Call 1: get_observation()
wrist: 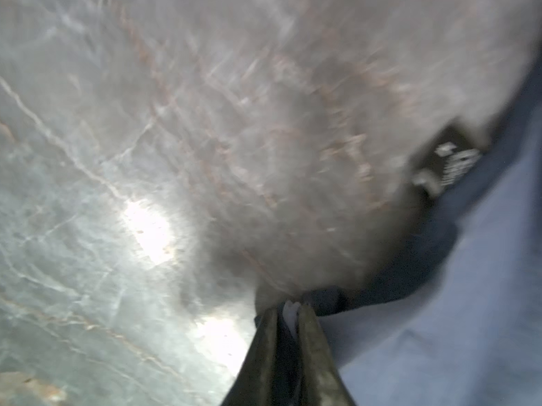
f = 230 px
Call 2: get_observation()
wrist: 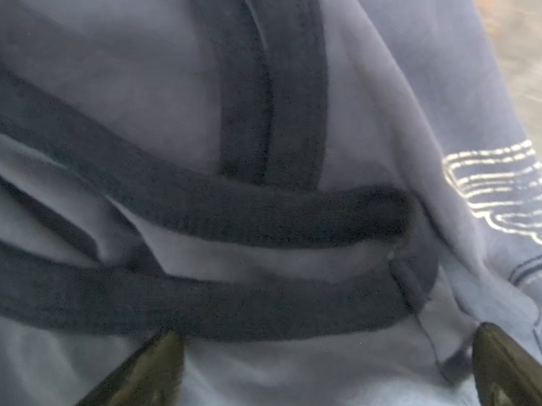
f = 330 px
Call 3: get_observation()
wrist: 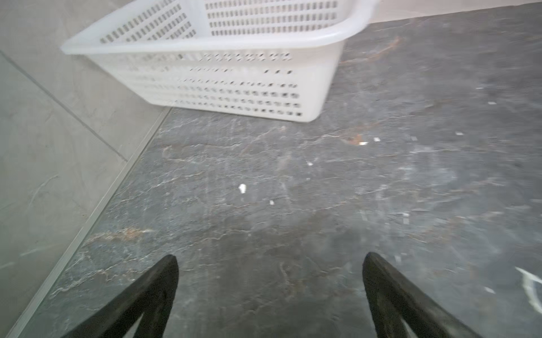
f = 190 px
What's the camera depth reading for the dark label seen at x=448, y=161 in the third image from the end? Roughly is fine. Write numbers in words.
four inches
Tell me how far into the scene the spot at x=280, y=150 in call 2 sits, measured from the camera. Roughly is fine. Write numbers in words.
four inches
